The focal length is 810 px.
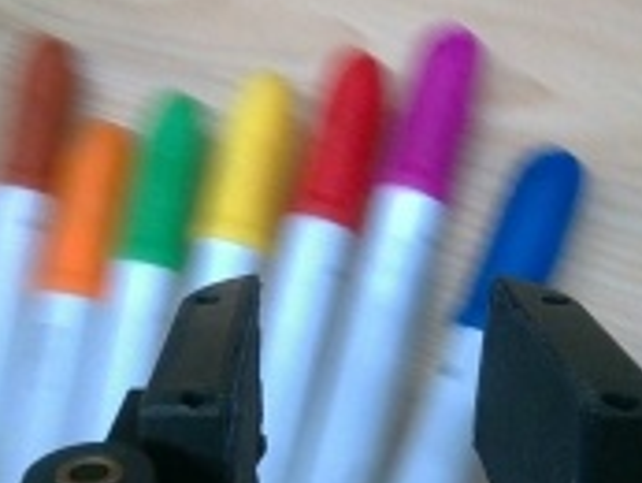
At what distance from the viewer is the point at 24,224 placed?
19.2 cm

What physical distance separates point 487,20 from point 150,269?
0.11 meters

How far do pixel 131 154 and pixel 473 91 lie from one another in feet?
0.27

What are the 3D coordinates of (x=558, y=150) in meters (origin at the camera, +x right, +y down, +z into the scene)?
(0.052, -0.020, 0.181)

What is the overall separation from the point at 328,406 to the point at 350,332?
0.02 metres

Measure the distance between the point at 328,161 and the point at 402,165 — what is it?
17 mm

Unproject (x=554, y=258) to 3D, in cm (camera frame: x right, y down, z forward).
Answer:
(5.0, 0.4, 17.4)

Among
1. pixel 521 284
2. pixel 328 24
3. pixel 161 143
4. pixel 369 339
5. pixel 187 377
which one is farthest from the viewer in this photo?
pixel 328 24

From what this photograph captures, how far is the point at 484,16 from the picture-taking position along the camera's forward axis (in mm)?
215

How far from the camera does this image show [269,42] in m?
0.22

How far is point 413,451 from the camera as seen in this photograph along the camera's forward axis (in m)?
0.16

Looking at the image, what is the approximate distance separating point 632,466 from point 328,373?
0.332 ft

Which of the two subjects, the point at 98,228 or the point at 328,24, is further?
the point at 328,24

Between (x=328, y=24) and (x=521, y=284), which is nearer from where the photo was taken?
(x=521, y=284)

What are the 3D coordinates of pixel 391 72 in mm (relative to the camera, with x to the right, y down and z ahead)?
(18, -43, 212)

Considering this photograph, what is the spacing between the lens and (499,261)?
17.1 centimetres

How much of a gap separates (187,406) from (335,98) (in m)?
0.13

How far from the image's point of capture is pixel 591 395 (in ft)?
0.25

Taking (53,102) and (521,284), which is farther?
(53,102)

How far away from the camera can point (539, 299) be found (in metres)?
0.10

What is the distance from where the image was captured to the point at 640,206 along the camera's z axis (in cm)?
18.8

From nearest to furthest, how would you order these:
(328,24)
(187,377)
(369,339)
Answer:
(187,377), (369,339), (328,24)

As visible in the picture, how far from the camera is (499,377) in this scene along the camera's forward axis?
0.10 metres
